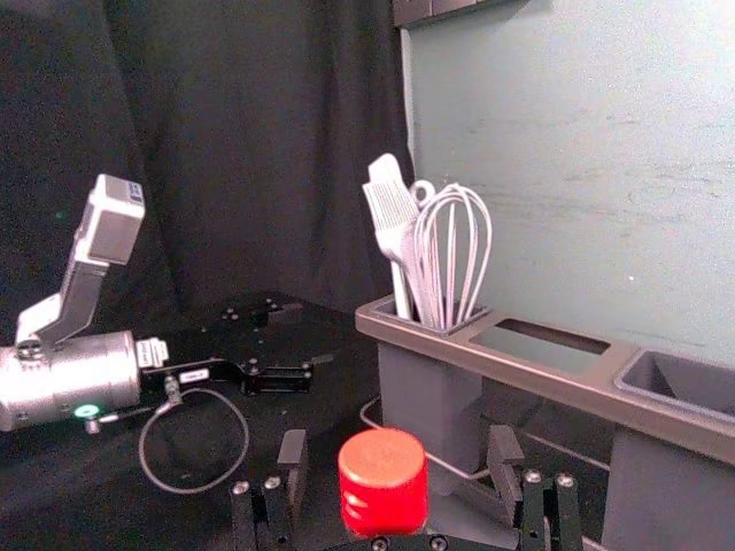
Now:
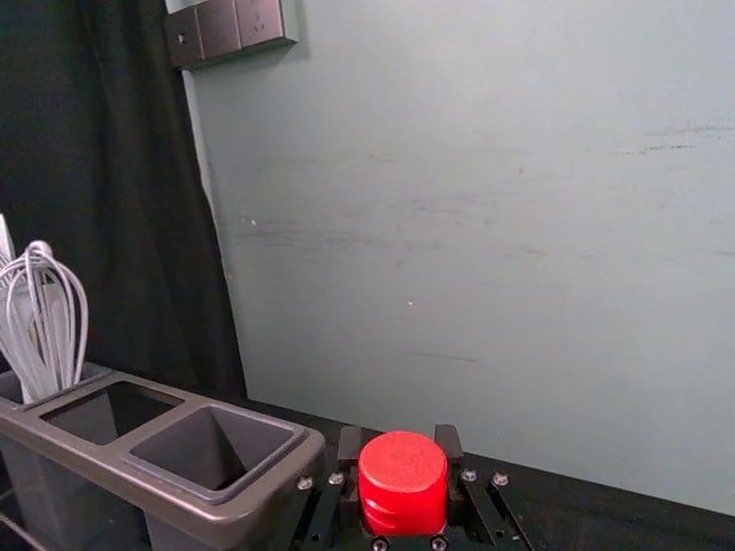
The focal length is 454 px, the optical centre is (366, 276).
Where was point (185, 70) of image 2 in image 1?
[404, 28]
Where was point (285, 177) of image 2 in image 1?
[500, 138]
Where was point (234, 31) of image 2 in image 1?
out of view
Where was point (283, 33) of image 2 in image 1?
out of view
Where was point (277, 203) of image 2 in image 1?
[486, 165]
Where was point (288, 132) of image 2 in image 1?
[511, 91]
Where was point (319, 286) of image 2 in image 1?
[522, 252]
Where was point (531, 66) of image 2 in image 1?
out of view
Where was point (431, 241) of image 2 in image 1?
[671, 212]
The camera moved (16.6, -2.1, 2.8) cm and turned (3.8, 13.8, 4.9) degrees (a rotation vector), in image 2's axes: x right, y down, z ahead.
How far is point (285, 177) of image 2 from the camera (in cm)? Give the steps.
In image 1: (500, 138)
Lens distortion: small
With the camera's turn undone = (500, 138) rotated by (-3.8, -13.8, -4.9) degrees = (376, 169)
Disparity in x = 376 − 285 = 91 px
Pixels from centre = 376 − 366 = 10 px
Depth = (focal length × move right − pixels from centre × move ahead) / disparity = (454 × 16.6 − 10 × 2.8) / 91 = (7536.4 − 28) / 91 = 7508.4 / 91 = 82.5 cm
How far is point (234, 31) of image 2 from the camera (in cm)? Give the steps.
In image 1: out of view, so can't triangulate
Depth ≈ 73.9 cm
